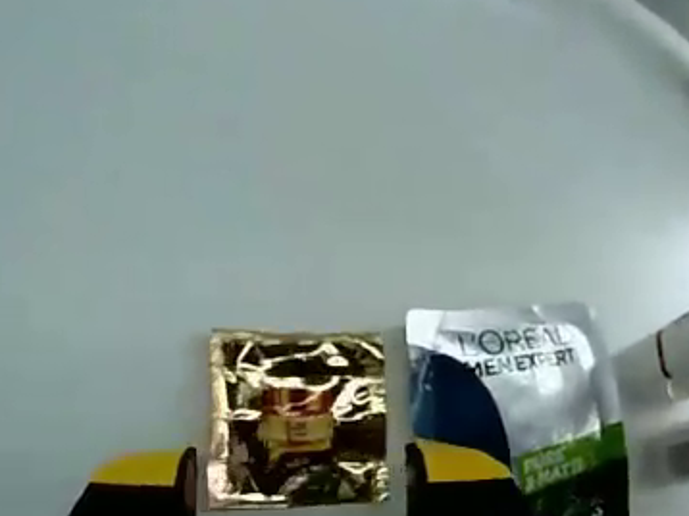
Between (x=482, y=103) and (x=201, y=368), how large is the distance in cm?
22.6

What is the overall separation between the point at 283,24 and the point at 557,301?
23.2cm

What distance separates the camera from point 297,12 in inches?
9.75

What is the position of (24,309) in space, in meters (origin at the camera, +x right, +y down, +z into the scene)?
(-0.125, 0.019, 0.123)

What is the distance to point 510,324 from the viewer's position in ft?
0.56

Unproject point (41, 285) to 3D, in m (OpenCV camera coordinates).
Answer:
(-0.119, 0.010, 0.129)

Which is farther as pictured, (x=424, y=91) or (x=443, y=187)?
(x=424, y=91)

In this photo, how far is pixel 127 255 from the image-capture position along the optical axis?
0.473 ft

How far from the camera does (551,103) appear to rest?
272mm

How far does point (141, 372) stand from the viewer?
0.415 ft

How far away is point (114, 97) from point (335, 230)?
138 mm

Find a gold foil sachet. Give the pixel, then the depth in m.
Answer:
(297,418), 0.129 m

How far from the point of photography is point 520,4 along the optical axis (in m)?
0.37

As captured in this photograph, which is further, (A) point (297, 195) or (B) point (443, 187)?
(B) point (443, 187)

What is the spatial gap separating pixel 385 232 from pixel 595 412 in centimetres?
13.6

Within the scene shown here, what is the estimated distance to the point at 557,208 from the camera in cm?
21.5

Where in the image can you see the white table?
[114,129]

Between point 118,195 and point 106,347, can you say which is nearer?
point 106,347

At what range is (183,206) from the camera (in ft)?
0.52
